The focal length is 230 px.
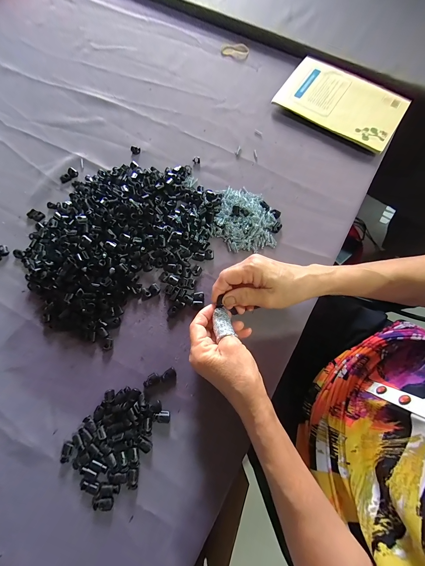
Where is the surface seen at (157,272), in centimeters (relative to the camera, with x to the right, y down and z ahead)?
(-8.1, -1.6, 33.2)

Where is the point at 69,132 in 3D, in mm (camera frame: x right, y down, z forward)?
(-257, -272, 405)

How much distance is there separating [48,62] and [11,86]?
3.52 inches

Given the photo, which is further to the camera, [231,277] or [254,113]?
[254,113]

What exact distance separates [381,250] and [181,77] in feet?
2.951

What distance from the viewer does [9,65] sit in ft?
1.486

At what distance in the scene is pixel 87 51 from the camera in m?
0.466

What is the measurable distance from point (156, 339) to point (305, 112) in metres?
0.461

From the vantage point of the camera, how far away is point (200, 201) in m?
0.345

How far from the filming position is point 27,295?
0.324 m

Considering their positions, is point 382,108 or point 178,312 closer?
point 178,312

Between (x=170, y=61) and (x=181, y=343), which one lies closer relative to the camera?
(x=181, y=343)

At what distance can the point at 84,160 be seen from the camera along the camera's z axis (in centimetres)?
38.7

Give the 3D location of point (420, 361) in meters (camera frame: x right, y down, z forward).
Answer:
(0.262, 0.098, 0.283)

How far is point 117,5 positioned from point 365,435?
926 millimetres

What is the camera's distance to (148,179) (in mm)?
351

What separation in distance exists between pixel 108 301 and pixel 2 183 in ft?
0.967

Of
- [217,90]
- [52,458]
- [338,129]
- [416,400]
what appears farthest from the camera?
[217,90]

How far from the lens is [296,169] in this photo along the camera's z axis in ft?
1.241

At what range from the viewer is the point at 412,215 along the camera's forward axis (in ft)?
2.187

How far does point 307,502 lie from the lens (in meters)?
0.207

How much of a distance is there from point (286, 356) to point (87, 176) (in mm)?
415

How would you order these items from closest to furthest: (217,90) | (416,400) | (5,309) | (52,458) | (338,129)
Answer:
(416,400), (52,458), (5,309), (338,129), (217,90)
